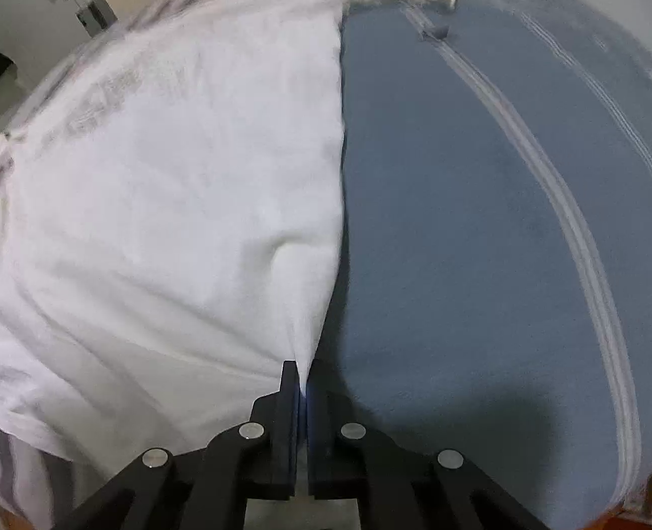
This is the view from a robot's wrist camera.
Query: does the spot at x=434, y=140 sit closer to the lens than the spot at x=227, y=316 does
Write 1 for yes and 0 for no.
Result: 0
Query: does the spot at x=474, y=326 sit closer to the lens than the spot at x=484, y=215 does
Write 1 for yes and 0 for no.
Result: 1
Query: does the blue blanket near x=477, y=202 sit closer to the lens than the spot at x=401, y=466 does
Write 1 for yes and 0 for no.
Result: 0
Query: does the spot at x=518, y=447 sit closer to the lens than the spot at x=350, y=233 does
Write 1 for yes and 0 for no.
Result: 1
